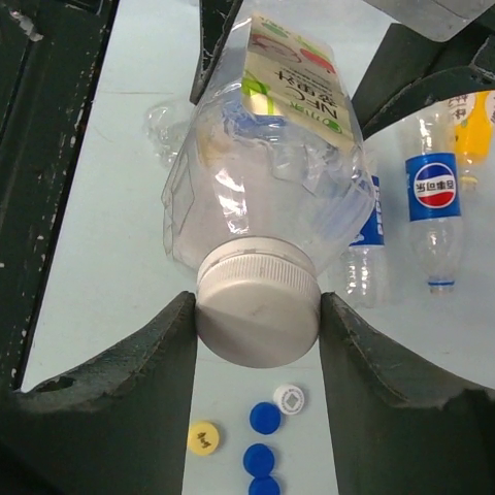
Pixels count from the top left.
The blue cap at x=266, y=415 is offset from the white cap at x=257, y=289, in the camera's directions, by 0 in right, 6 in down and 13 in forward.
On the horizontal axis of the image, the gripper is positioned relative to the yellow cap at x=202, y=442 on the right.
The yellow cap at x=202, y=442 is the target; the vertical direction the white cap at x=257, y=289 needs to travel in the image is down.
